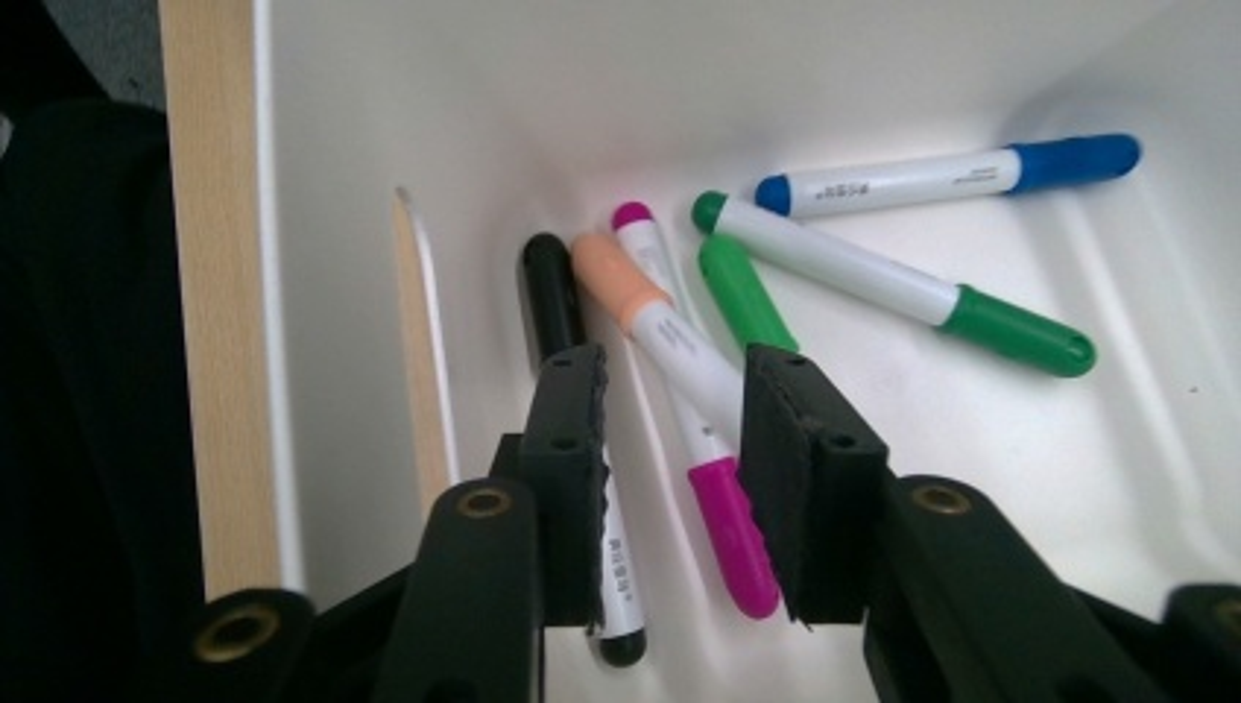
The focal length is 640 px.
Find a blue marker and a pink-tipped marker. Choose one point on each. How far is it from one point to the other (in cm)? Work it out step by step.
Blue marker: at (935, 174), depth ~ 21.5 cm
Pink-tipped marker: at (639, 232), depth ~ 21.2 cm
Gap in the image plane ~ 10.3 cm
Depth gap = 21.5 - 21.2 = 0.3 cm
Distance = sqrt(gap in the image plane**2 + depth gap**2) = sqrt(10.3**2 + 0.3**2) = 10.3 cm
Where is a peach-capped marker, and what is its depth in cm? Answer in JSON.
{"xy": [654, 314], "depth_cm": 19.6}
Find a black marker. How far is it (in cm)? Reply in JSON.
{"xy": [551, 300], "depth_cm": 19.9}
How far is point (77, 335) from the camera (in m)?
0.251
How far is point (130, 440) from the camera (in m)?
0.241
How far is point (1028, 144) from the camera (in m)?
0.218
